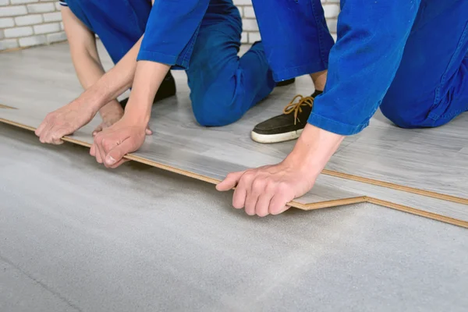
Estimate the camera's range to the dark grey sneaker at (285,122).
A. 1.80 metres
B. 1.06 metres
A. 1.80 metres
